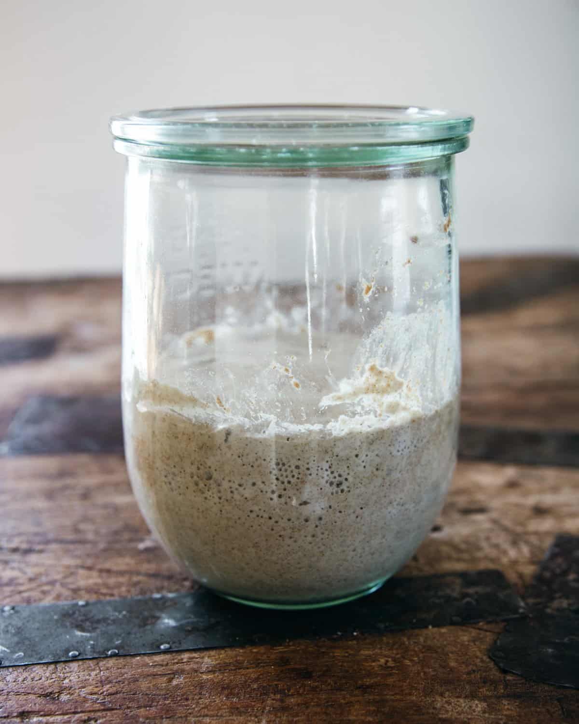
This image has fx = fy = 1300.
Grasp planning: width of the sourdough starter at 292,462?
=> Approximately 0.098 metres.
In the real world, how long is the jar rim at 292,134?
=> Approximately 0.104 metres.
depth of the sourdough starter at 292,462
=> Approximately 0.384 metres.
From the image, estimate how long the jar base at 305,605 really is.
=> Approximately 0.055 metres.
